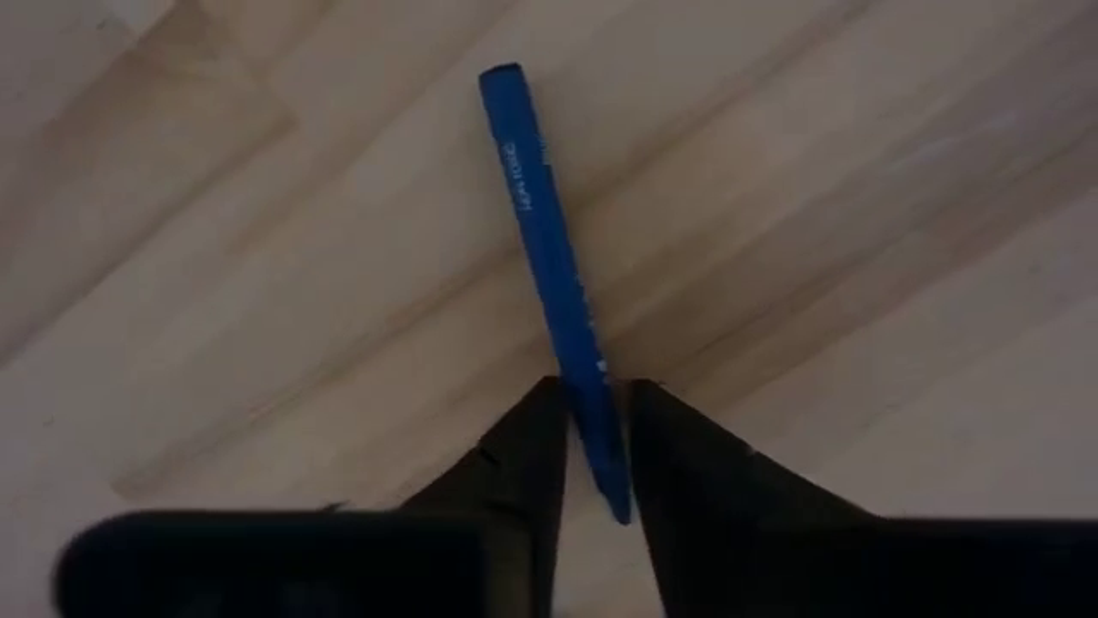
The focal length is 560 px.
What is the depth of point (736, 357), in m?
0.103
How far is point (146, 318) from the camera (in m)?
0.102
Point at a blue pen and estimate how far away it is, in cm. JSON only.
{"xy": [544, 253], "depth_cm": 9.1}
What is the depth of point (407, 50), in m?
0.089
